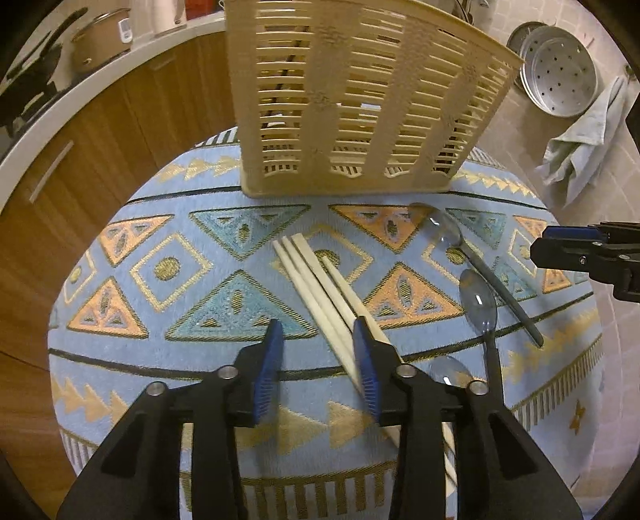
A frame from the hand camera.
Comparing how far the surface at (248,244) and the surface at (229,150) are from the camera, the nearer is the surface at (248,244).
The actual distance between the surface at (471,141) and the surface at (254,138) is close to 16.1 centimetres.
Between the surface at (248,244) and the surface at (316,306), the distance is 5.9 centimetres.
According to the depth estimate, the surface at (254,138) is 12.9 centimetres from the camera.
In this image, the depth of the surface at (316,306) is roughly 13.7 centimetres.
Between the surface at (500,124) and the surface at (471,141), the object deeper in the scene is the surface at (500,124).
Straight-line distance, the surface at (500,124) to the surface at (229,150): 81.1 centimetres.
